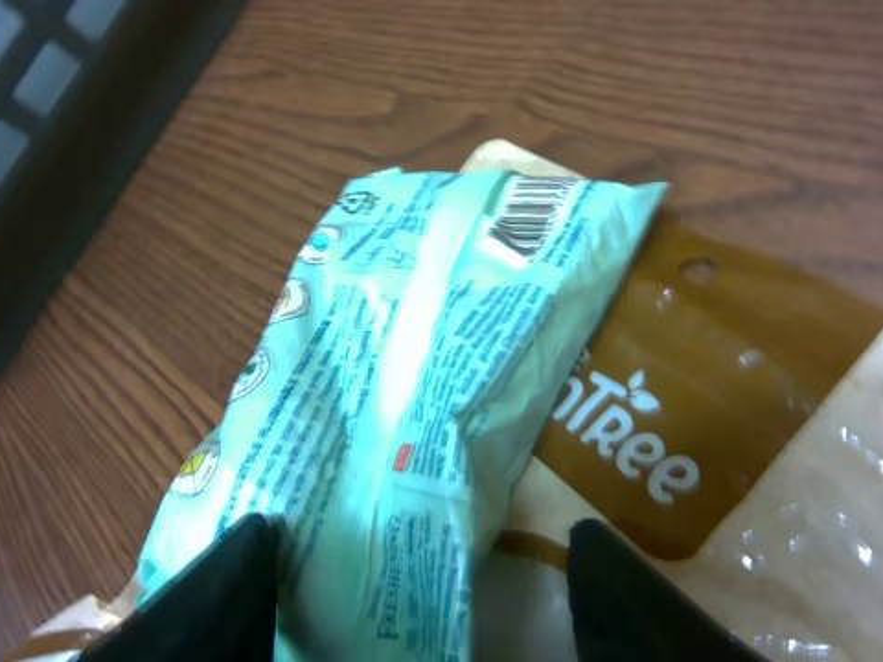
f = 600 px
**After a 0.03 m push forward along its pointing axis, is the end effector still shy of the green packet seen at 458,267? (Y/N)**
Y

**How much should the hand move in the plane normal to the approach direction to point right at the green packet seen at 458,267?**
right 0.004 m / up 0.033 m

